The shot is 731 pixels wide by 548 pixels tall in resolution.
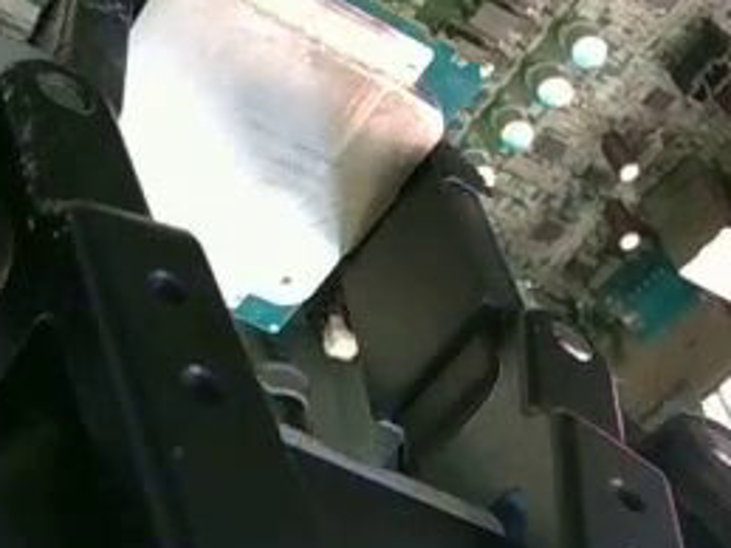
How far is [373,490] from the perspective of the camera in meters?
0.09

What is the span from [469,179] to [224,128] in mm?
32

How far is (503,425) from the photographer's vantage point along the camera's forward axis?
11.3cm

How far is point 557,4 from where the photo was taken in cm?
26.2

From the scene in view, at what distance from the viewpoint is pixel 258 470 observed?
7.4cm

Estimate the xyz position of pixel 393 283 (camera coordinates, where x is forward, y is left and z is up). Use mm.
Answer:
(146, -3, -1)

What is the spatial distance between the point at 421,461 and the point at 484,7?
6.02 inches

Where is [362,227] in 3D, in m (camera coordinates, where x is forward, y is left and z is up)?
(0.155, 0.001, 0.007)

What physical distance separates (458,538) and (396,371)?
0.152 feet

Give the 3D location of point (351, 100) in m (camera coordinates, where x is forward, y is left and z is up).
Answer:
(0.142, 0.002, 0.022)

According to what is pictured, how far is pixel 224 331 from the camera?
0.08m

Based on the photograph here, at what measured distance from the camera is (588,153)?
0.955ft

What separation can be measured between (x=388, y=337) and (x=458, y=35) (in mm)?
134

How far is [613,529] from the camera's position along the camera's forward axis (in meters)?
0.09

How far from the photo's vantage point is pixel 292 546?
0.07 meters

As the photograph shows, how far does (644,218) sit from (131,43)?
0.19 metres

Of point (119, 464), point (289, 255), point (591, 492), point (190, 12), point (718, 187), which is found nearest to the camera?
point (119, 464)

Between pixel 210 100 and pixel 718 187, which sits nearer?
pixel 210 100

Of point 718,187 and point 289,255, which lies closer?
point 289,255

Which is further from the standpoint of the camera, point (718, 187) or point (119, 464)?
point (718, 187)

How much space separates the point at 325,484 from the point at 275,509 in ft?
0.06

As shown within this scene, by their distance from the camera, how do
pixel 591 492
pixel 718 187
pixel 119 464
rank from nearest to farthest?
pixel 119 464 → pixel 591 492 → pixel 718 187

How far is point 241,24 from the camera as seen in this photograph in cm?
13.4
